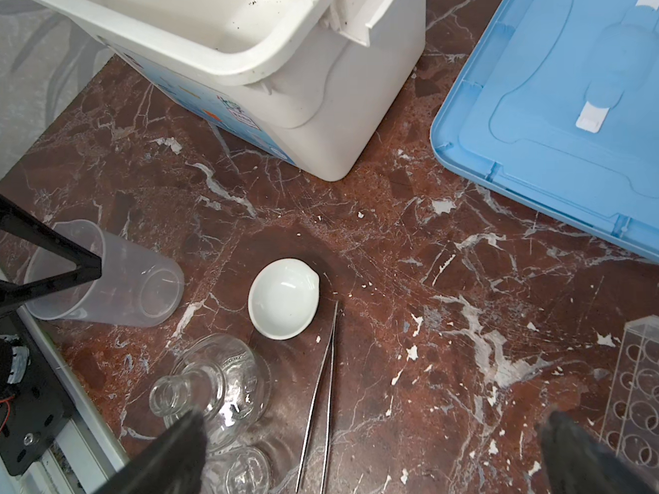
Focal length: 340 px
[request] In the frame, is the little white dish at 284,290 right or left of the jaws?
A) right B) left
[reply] B
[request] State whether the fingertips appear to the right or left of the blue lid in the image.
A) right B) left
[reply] B
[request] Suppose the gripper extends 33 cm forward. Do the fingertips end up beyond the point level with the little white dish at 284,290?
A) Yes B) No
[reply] A
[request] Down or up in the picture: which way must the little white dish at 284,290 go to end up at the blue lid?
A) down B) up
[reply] B
